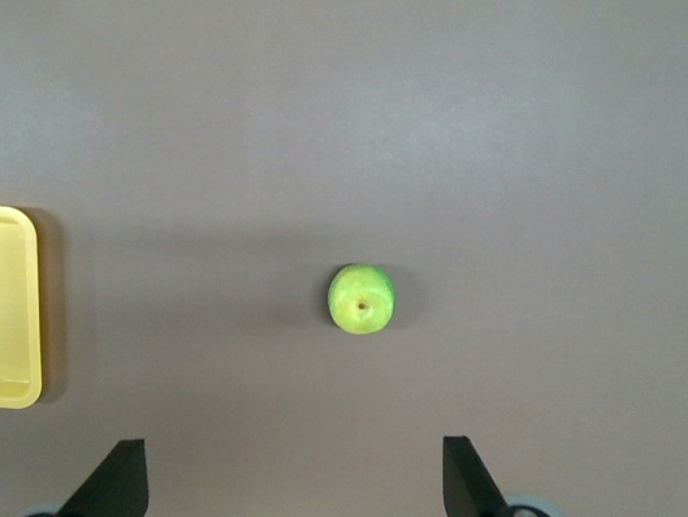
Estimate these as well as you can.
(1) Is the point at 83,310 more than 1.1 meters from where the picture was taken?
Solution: No
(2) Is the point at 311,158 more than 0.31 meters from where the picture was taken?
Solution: Yes
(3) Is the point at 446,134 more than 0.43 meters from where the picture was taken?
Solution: Yes
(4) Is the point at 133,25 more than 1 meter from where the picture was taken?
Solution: No
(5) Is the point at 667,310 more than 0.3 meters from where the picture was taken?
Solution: Yes
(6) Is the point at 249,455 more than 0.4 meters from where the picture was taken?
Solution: Yes
